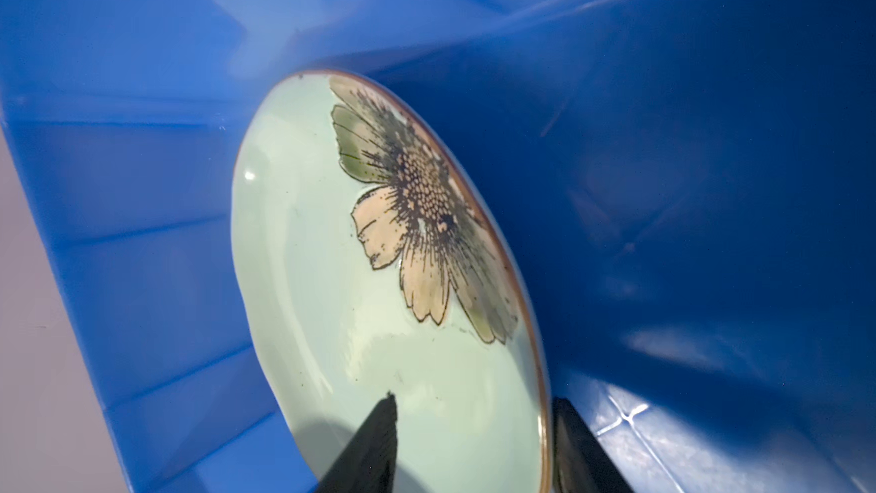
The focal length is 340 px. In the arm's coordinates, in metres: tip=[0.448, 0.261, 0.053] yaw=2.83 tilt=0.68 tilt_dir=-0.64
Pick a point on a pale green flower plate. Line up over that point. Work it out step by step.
Pale green flower plate: at (384, 295)
Spot straight below the gripper: (499, 384)
Error right in the image: about -0.058 m
Error up in the image: about 0.011 m
Image right, in the arm's axes = (cos(yaw), sin(yaw)) = (cos(2.83), sin(2.83)) = (-0.952, 0.307)
Image up, in the arm's axes = (-sin(yaw), cos(yaw)) = (-0.307, -0.952)
Move = error right * image right + error up * image up = -0.058 * (-0.952, 0.307) + 0.011 * (-0.307, -0.952) = (0.052, -0.028) m
New position = tip + move = (0.448, 0.261) + (0.052, -0.028) = (0.500, 0.233) m
Length of the move = sqrt(0.052^2 + (-0.028)^2) = 0.059 m
Lined up to begin with (within 0.02 m)? 0.059 >= 0.02, so no
